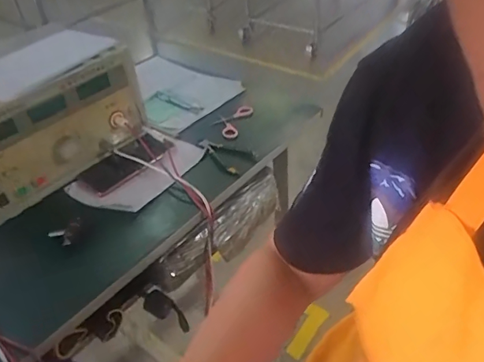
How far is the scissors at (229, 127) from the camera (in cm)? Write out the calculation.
Edge pixels: (221, 133), (253, 109)
True span across the view ≈ 7.7 cm
Span in pixels = √((253 − 221)² + (133 − 109)²) = 40 px
Focal length ≈ 430 px
Distance = focal length × true span / span in pixels = 430 × 7.7 / 40 = 82.8 cm
